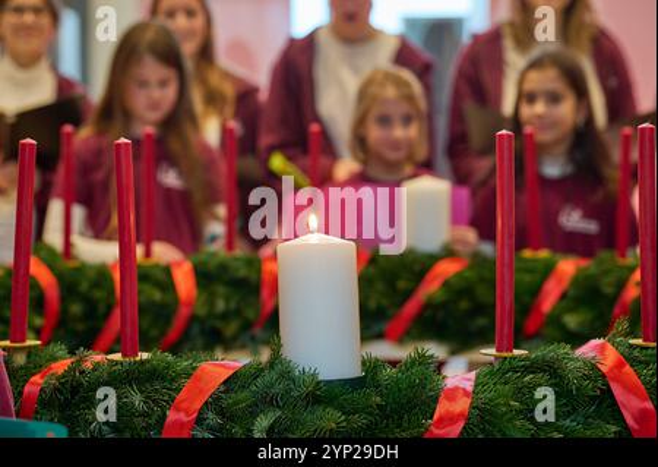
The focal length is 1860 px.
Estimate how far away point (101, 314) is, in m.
3.03
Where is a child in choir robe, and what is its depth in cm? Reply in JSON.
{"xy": [176, 157], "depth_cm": 458.2}
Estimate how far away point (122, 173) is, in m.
2.04
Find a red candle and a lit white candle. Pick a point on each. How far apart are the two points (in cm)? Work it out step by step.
Red candle: at (505, 242), depth: about 203.1 cm
Lit white candle: at (320, 305), depth: about 204.2 cm
Gap across the image: about 21.3 cm
Depth gap = 204.2 - 203.1 = 1.1 cm
Straight-line distance = sqrt(gap across the image^2 + depth gap^2) = sqrt(21.3^2 + 1.1^2) = 21.3 cm
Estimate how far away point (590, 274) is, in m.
3.00
